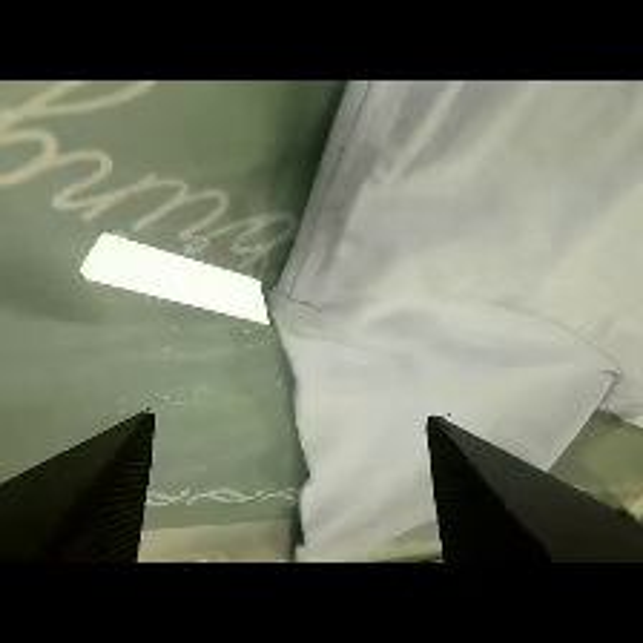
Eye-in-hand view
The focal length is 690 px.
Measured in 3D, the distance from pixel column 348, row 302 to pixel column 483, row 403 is 0.125 m.
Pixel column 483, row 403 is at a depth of 0.315 m.
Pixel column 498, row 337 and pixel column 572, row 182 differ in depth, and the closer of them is pixel column 572, row 182.
